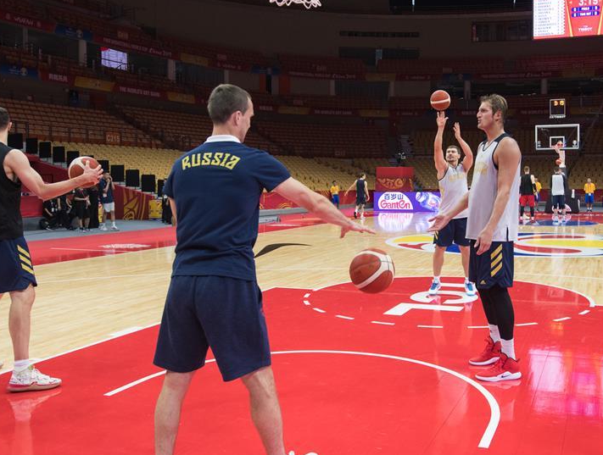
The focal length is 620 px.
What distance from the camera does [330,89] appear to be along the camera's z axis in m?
42.0

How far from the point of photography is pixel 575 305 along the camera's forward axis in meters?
7.17

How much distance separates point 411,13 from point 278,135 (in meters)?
12.2

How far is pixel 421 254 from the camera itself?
12.0m

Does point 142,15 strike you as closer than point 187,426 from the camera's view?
No

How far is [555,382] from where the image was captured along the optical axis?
4.47m

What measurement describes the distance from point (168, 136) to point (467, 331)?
27.9 m

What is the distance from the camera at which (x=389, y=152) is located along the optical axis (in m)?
41.0

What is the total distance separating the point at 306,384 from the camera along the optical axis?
14.7ft

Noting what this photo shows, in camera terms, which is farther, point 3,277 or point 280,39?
point 280,39

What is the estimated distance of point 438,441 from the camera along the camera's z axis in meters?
3.45

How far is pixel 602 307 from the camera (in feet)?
23.0

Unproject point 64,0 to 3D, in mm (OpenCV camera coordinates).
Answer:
(-11747, -11284, 30262)

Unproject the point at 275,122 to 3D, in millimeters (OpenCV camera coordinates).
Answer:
(-1716, -6844, 39984)

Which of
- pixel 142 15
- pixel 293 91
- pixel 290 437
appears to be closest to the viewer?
pixel 290 437

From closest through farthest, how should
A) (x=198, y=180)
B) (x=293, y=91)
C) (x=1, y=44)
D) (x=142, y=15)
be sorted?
(x=198, y=180)
(x=1, y=44)
(x=142, y=15)
(x=293, y=91)

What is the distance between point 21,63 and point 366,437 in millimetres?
27438

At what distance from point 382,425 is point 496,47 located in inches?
1672

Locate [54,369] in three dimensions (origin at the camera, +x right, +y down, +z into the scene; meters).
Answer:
(-1.95, 1.13, 4.83)

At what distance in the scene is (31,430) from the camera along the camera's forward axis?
3625 mm

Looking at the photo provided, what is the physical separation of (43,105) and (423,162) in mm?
22740

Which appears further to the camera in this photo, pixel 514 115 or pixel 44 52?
pixel 514 115

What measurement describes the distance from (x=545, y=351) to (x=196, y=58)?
32.8m
